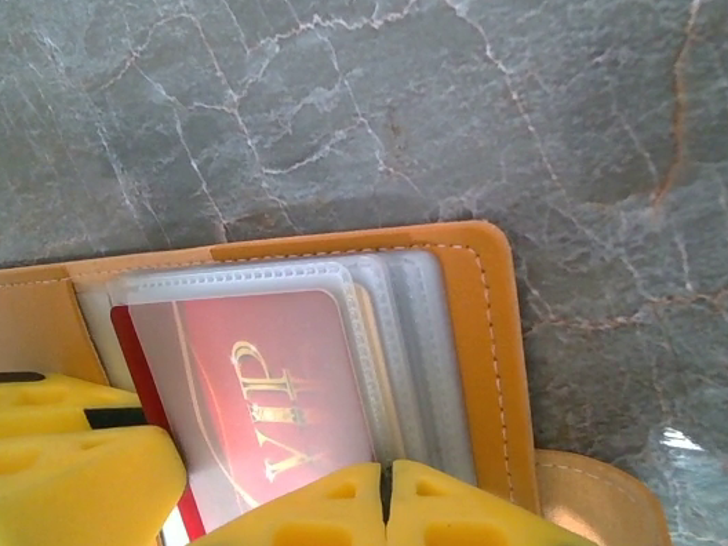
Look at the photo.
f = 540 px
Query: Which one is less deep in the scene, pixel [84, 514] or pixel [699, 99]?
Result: pixel [699, 99]
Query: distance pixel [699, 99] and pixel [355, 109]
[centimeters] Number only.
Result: 4.9
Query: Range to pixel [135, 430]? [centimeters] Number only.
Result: 10.8
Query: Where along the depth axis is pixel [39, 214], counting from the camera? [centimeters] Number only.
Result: 13.3
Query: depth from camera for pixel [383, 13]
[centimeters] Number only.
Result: 8.1
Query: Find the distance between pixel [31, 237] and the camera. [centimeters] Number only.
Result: 13.7
